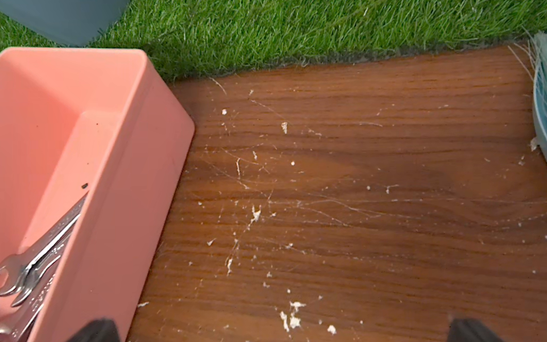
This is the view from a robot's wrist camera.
Input: Could you estimate how far the spot at x=174, y=283 is from the camera? Tell me briefly.
Output: Roughly 10.6 in.
Input: the spot at x=122, y=42 further than 7.6 in from cam
(yes/no)
Output: Yes.
Input: Say which is nearer to the lens: the spot at x=413, y=175 or the spot at x=308, y=63. Tell me briefly.
Output: Going with the spot at x=413, y=175.
Input: Camera distance of the spot at x=30, y=294? Tell me briefly.
Output: The spot at x=30, y=294 sits about 11.4 in away.
